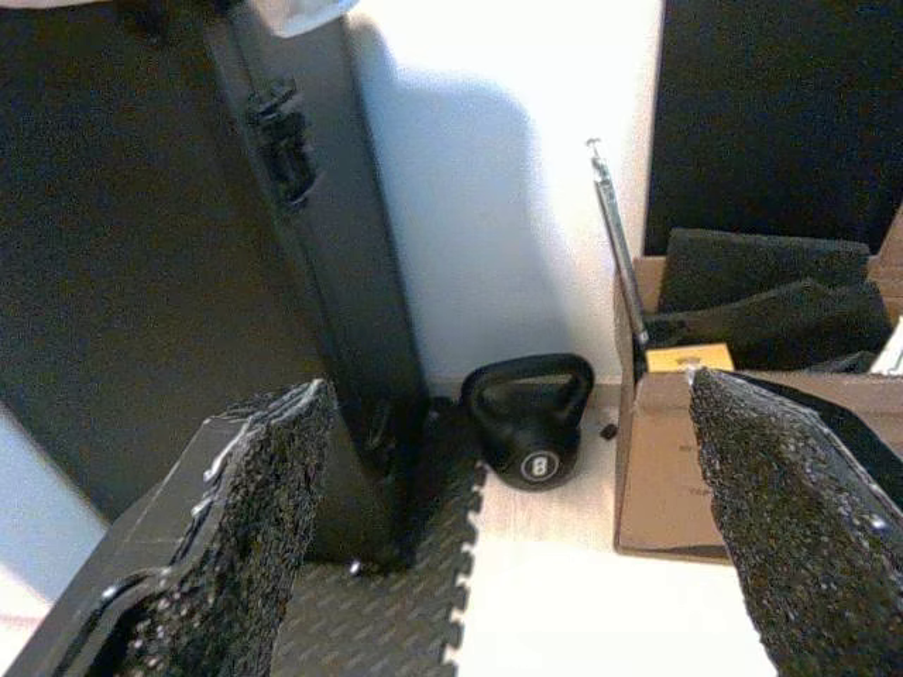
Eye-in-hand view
Which one is less deep in the scene, the black kettlebell near (529, 422) or the tall black case near (304, 239)? Tell me briefly.
The tall black case is closest.
Would you mind estimating how wide the black kettlebell near (529, 422) is? Answer in cm. Tell me briefly.
It's about 16.7 centimeters across.
Give the 3D distance separating the tall black case near (304, 239) and the black kettlebell near (529, 422). Answer in cm. Tell me briefly.
It comes to 49.6 centimeters.
